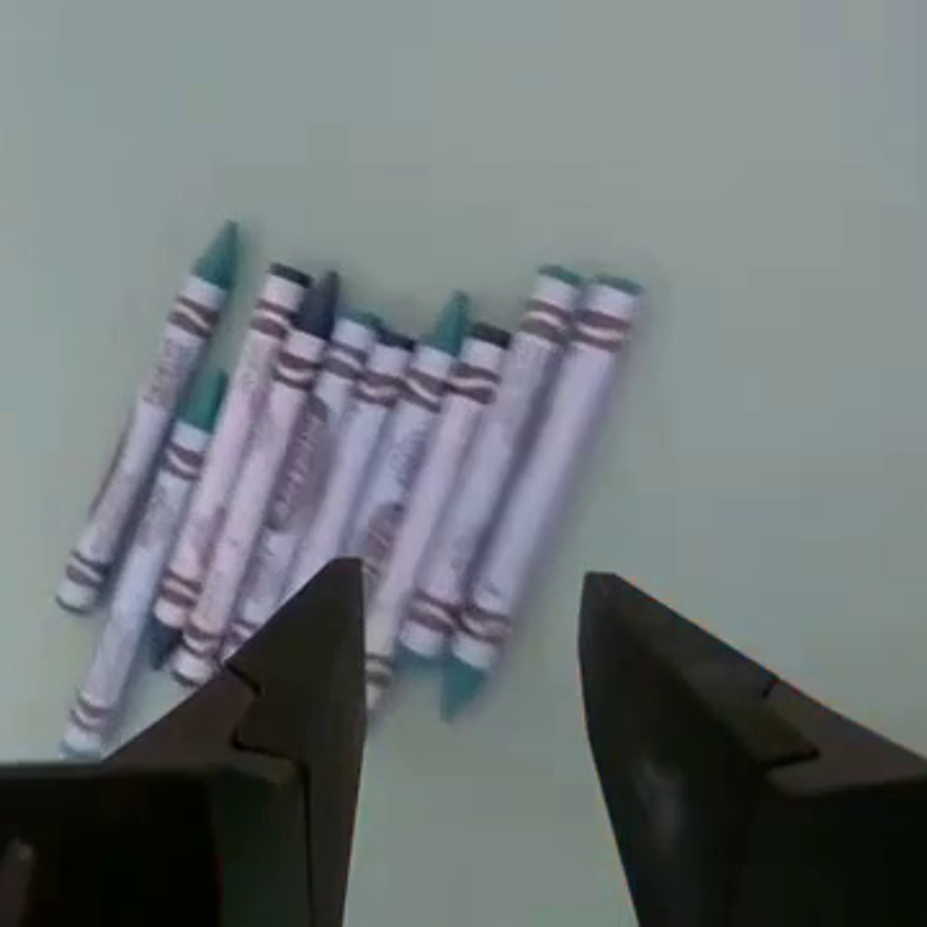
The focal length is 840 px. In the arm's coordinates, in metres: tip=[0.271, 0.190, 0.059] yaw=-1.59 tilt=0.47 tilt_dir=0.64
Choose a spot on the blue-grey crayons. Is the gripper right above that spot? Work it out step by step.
Blue-grey crayons: at (336, 477)
Where the gripper would land: (541, 567)
Error right in the picture ~ -0.040 m
Error up in the picture ~ 0.016 m
Picture right, in the arm's axes = (cos(yaw), sin(yaw)) = (cos(-1.59), sin(-1.59)) = (-0.019, -1.000)
Picture up, in the arm's axes = (-sin(yaw), cos(yaw)) = (1.000, -0.019)
Move = error right * picture right + error up * picture up = -0.040 * (-0.019, -1.000) + 0.016 * (1.000, -0.019) = (0.017, 0.040) m
New position = tip + move = (0.271, 0.190) + (0.017, 0.040) = (0.288, 0.230) m
Length of the move = sqrt(0.017**2 + 0.040**2) = 0.043 m
Lined up (within 0.02 m)? 0.043 >= 0.02, so no
